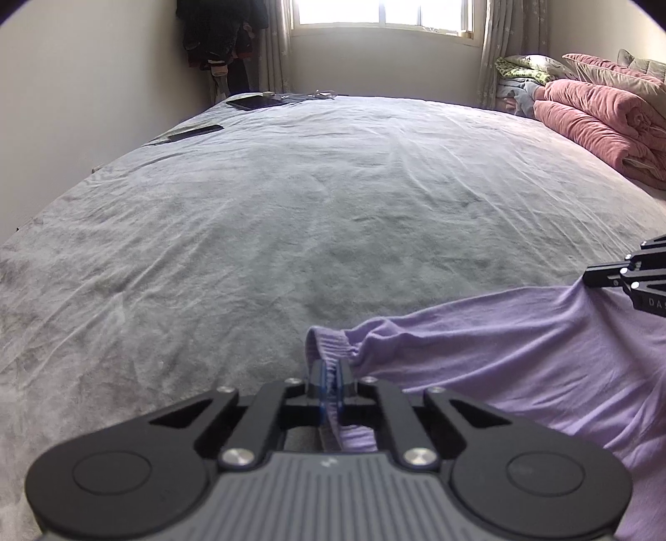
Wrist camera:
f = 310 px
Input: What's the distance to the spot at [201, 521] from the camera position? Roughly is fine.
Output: around 4 cm
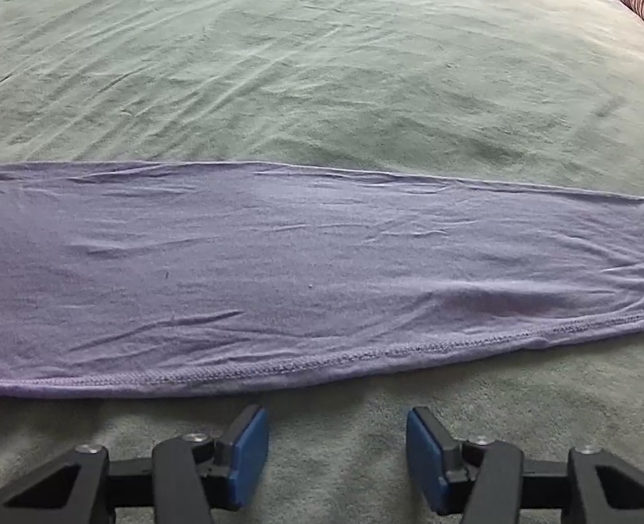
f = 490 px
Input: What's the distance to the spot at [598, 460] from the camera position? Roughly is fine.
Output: around 8 cm
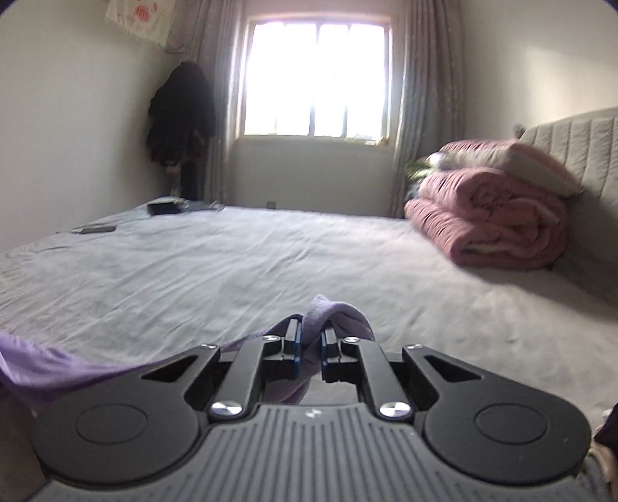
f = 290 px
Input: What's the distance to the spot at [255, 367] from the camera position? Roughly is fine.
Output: around 7 cm
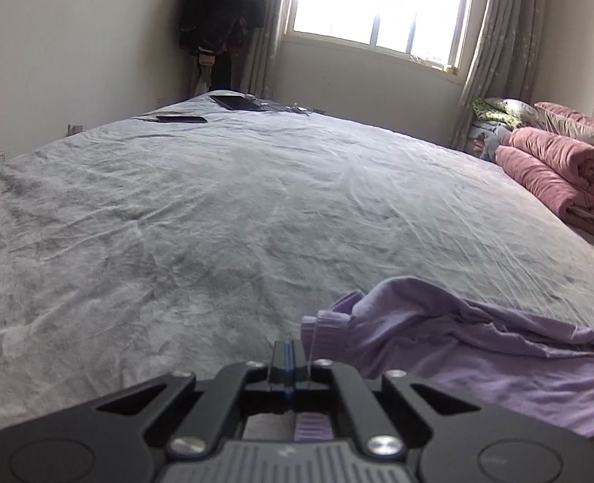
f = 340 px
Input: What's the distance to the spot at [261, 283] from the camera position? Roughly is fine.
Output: around 33 cm
